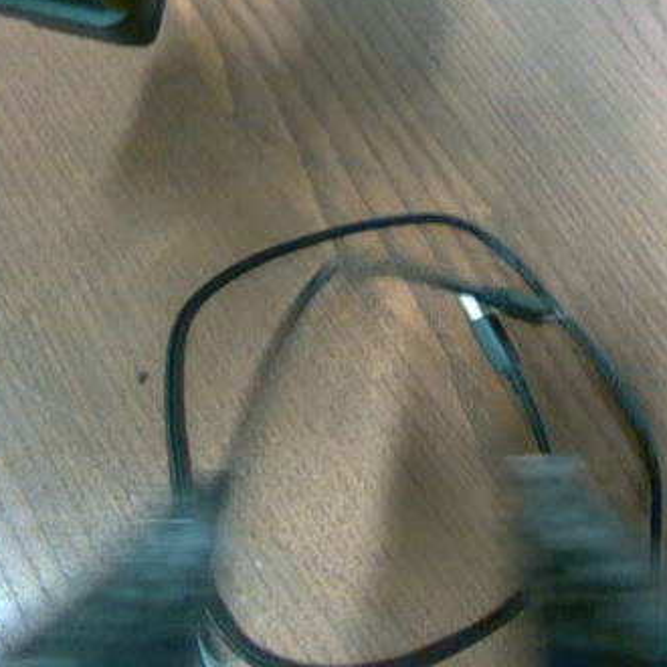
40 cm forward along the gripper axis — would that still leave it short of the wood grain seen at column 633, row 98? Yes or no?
no

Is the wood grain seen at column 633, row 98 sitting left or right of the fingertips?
right

